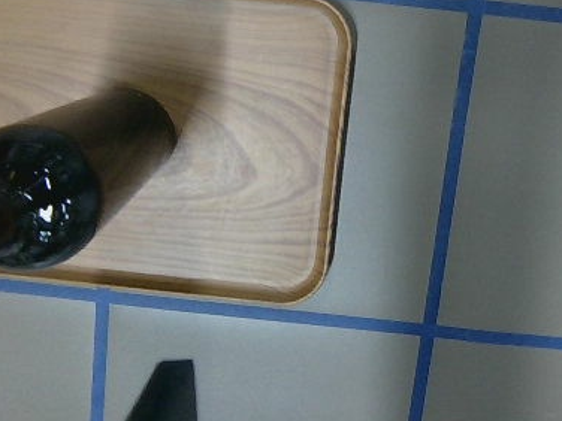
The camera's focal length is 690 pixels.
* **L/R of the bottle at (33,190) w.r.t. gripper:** Left
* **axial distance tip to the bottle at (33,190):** 16 cm
